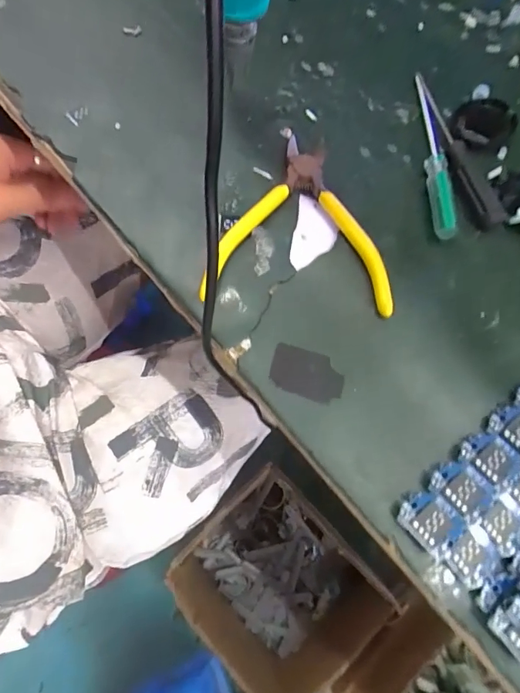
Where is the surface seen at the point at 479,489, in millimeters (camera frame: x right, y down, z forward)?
(105, 69, 216)

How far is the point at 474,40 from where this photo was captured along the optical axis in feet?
1.024

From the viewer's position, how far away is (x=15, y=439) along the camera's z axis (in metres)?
0.364

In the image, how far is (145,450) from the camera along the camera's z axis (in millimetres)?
398

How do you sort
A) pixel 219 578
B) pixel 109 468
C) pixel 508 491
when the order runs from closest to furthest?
pixel 508 491 → pixel 109 468 → pixel 219 578

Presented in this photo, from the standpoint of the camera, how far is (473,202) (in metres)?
0.269

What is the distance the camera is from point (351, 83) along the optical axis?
303mm

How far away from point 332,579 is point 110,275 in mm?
668

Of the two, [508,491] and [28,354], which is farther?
[28,354]

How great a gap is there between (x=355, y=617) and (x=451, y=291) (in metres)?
0.747

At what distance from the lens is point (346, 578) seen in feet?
2.699

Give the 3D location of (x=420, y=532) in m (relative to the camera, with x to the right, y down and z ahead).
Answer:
(0.075, 0.087, 0.211)

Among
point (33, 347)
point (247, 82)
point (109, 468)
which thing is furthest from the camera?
point (33, 347)

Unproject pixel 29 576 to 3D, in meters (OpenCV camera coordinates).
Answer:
(-0.175, 0.175, 0.343)

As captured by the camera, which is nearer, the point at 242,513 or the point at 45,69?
the point at 45,69

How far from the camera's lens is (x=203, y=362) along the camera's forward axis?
435mm

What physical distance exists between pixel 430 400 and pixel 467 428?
0.022 metres

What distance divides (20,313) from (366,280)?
351 millimetres

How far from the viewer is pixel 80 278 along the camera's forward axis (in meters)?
0.490

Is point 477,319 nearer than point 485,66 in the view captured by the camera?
Yes

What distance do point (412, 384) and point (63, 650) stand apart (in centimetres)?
88.5

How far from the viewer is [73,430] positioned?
39.9 cm

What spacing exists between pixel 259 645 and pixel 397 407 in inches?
29.20
